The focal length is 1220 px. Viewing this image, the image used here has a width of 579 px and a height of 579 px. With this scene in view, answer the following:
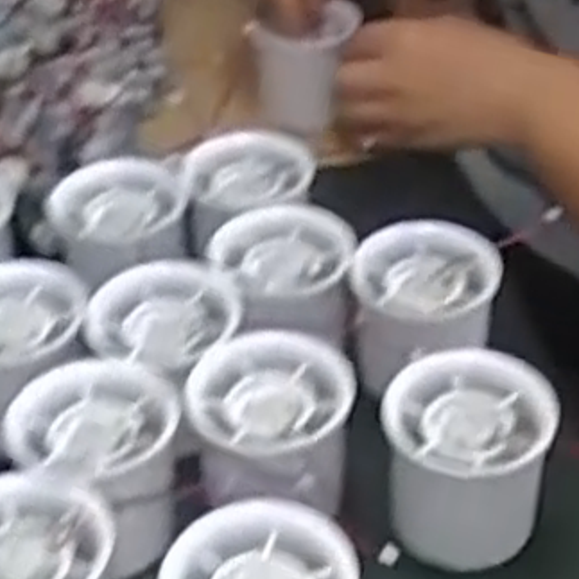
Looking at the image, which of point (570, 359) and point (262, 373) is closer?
point (262, 373)

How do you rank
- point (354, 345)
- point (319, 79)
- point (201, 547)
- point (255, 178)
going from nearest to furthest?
point (201, 547) < point (354, 345) < point (255, 178) < point (319, 79)

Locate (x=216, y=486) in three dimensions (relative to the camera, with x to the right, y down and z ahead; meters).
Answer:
(-0.025, 0.067, 0.422)

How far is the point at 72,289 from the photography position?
475 mm

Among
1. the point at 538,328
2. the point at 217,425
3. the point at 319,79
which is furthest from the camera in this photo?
the point at 538,328

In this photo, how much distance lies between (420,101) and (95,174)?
0.160 meters

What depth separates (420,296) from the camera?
481mm

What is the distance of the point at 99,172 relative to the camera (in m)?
0.531

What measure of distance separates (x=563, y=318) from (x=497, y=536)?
30.0 cm

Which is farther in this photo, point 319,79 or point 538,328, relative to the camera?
point 538,328

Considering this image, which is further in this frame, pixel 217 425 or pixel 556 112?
pixel 556 112

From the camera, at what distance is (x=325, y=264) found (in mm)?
496

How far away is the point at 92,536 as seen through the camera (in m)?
0.384

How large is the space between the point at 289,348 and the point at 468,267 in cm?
8.7

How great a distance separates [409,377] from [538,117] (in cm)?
19.3

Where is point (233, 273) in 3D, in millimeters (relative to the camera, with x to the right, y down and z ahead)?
(-22, -7, 487)

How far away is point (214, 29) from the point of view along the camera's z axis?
30.52 inches

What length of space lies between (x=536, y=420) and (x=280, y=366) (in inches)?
3.67

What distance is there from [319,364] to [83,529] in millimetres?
103

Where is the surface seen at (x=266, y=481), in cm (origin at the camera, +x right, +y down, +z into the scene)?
(-0.8, 6.4, 41.5)

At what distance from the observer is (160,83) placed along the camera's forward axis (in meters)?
0.671

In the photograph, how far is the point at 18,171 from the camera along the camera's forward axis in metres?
0.546

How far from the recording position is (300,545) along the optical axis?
14.96 inches
